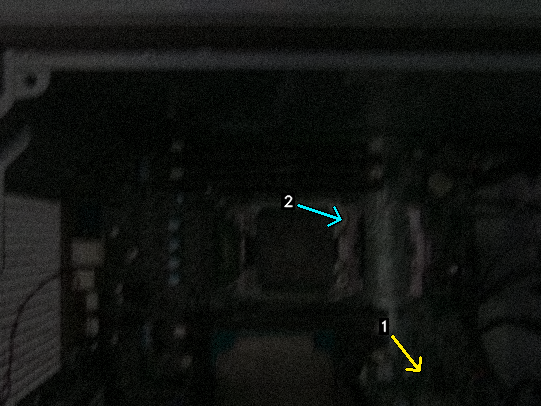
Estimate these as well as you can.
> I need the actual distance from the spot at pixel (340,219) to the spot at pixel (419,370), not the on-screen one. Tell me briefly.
Straight-line distance, the spot at pixel (340,219) to the spot at pixel (419,370): 13.3 cm.
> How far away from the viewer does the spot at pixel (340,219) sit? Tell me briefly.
From the lens, the spot at pixel (340,219) is about 32.2 cm away.
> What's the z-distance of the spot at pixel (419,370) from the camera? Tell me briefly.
Relative to the camera, the spot at pixel (419,370) sits at a depth of 32.3 cm.
